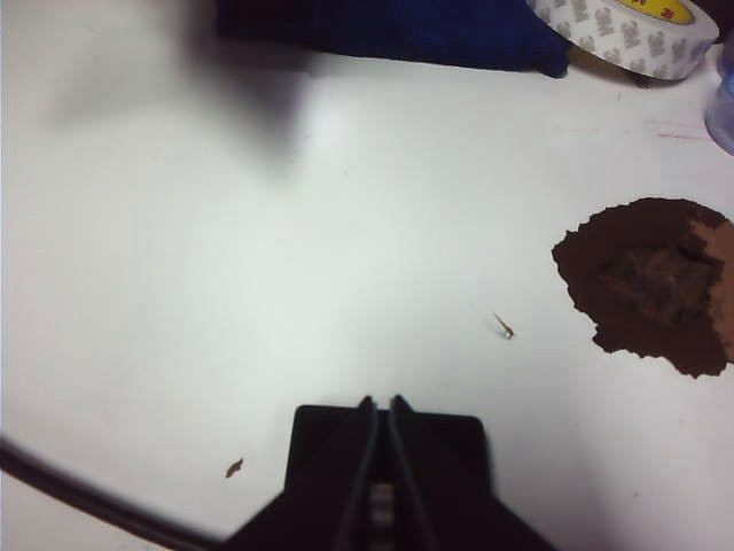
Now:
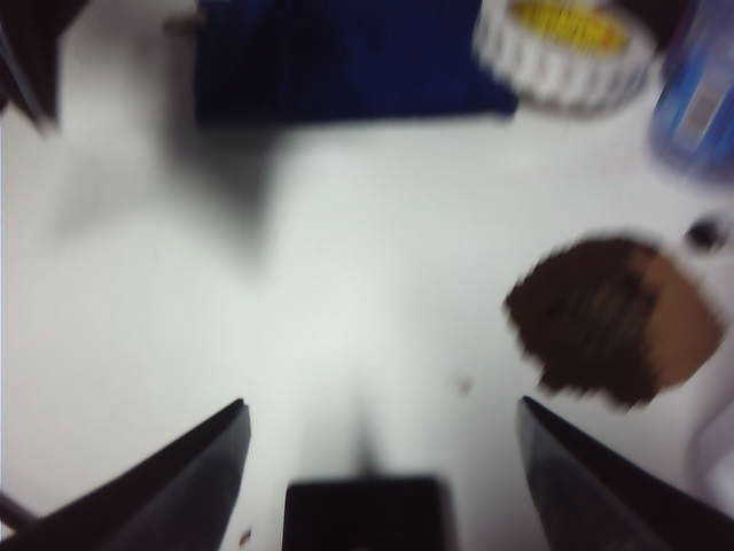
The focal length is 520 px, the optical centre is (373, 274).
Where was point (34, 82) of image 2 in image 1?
out of view
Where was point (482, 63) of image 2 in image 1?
[538, 9]
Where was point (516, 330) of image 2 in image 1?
[566, 281]
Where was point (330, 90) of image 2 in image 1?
[373, 12]
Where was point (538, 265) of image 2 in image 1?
[593, 215]
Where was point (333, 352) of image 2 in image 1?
[356, 277]
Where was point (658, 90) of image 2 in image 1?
[718, 76]
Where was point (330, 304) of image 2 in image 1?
[357, 227]
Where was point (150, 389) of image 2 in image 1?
[136, 288]
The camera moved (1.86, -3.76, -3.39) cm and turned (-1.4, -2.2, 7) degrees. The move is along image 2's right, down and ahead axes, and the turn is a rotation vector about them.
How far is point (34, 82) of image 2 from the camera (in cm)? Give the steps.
Match in image 1: out of view, so can't triangulate
Estimated depth ≈ 14.4 cm
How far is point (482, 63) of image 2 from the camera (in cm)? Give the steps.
Match in image 1: (538, 9)
Lens distortion: small
Corrected for the turn = (538, 9) rotated by (1.4, 2.2, -7) degrees = (527, -30)
Disparity in y = -30 - 63 = -93 px
Pixels from centre = -30 - 274 = -304 px
Depth = (focal length × move down - pixels from centre × move ahead) / disparity = (520 × (-3.76) - (-304) × (-3.39)) / (-93) = (-1955.2 - 1030.56) / (-93) = -2985.76 / (-93) = 32.1 cm
